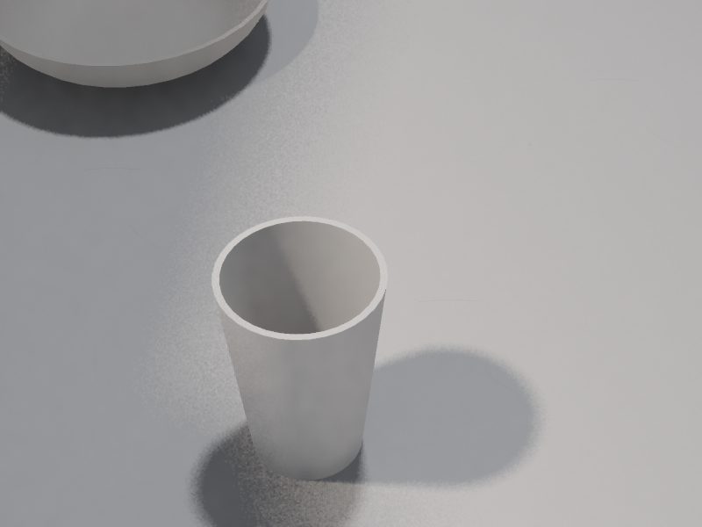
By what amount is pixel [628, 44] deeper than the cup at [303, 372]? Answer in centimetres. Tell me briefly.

Estimated 29.6cm.

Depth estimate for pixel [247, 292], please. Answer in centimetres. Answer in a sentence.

The camera is 61.9cm from pixel [247, 292].

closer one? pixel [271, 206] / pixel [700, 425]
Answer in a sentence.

Pixel [700, 425] is the nearer one.

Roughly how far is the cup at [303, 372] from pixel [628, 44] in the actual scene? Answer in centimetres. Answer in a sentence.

I get 39.3cm.

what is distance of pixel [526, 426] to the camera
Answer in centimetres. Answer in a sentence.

I'd estimate 66.2cm.

